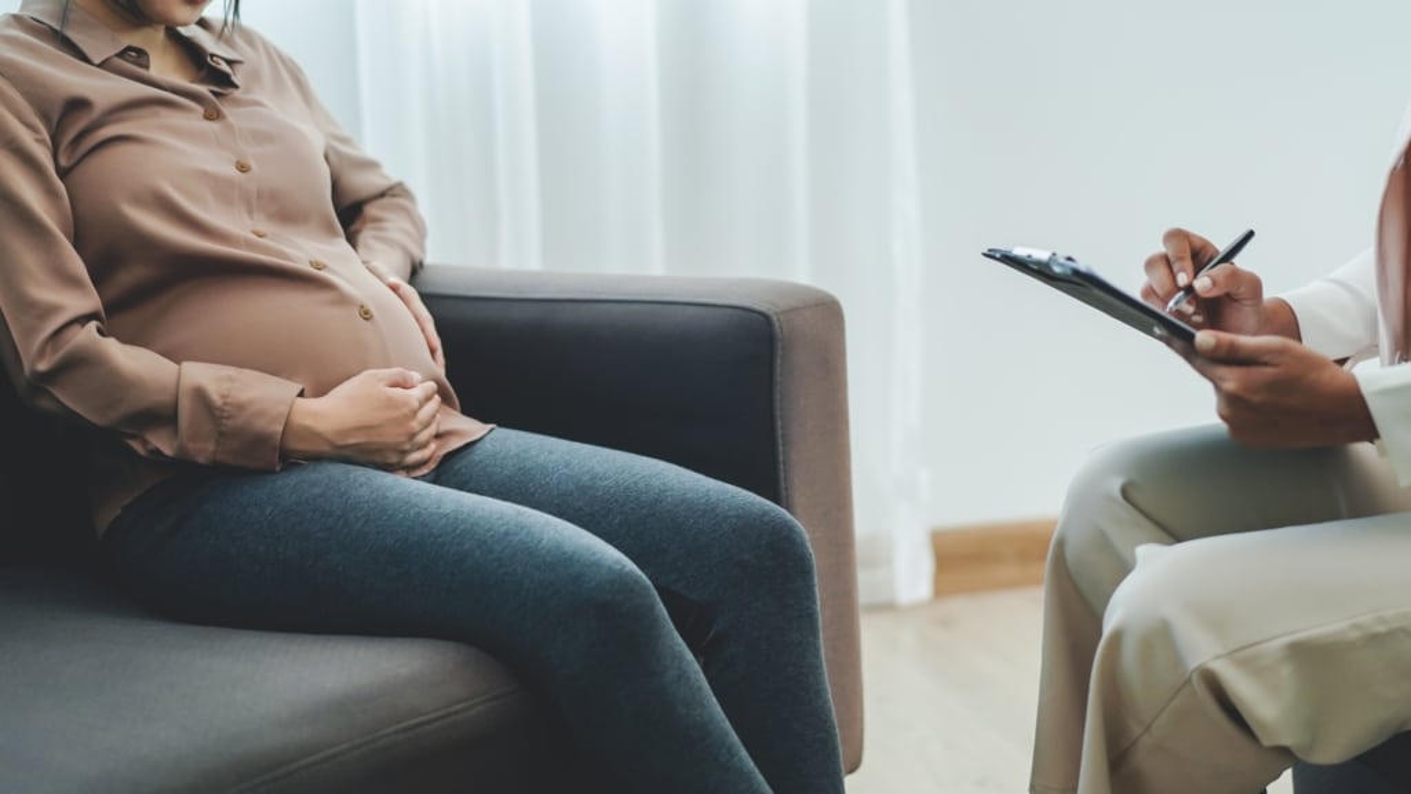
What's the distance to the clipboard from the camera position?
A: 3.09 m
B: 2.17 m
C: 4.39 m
B
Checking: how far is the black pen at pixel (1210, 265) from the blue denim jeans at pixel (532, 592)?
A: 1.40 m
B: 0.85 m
B
